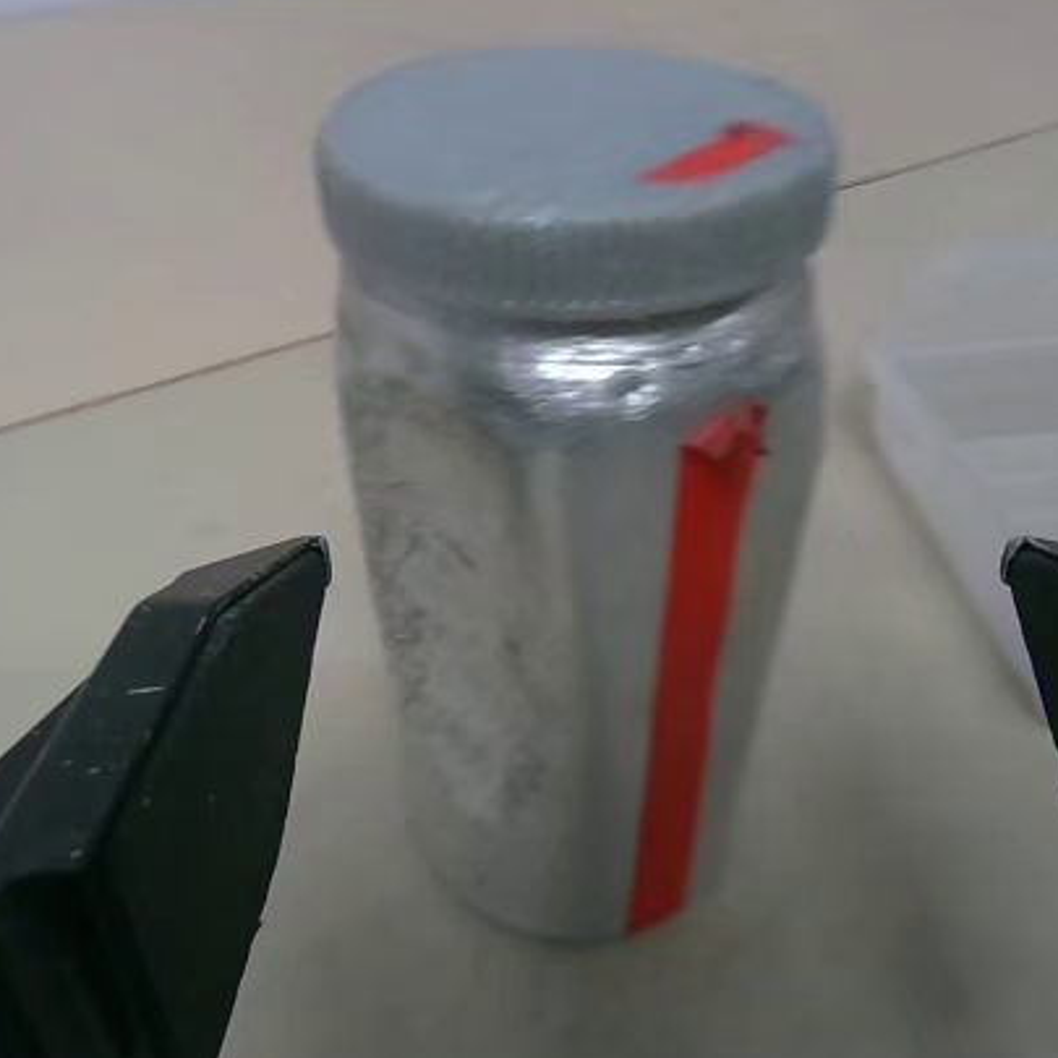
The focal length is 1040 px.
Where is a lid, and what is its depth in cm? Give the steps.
Location: (576, 173)
Opposite edges: (316, 179), (833, 192)
Size in pixels = sqrt((833 - 316)^2 + (192 - 179)^2) = 517 px
Physical size: about 4.8 cm
Depth = focal length * physical size / size in pixels = 1040 * 4.8 / 517 = 9.7 cm
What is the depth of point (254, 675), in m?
0.080
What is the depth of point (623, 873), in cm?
13.8
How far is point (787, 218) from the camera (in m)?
0.091
